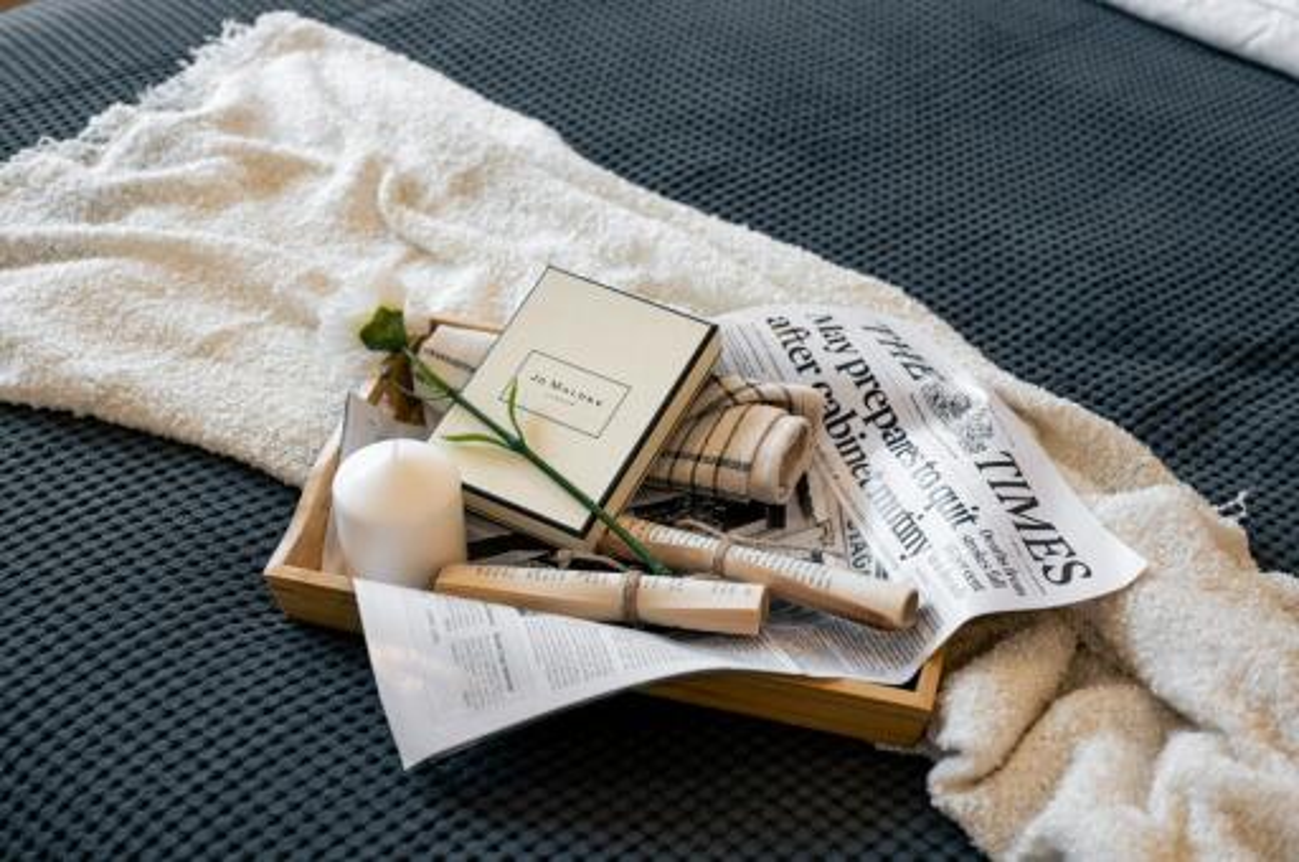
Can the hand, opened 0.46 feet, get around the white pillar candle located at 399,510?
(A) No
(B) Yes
B
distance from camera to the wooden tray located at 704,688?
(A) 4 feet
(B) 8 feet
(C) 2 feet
A
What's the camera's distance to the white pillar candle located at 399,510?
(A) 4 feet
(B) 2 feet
A
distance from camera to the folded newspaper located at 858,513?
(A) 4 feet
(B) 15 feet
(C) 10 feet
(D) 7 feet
A
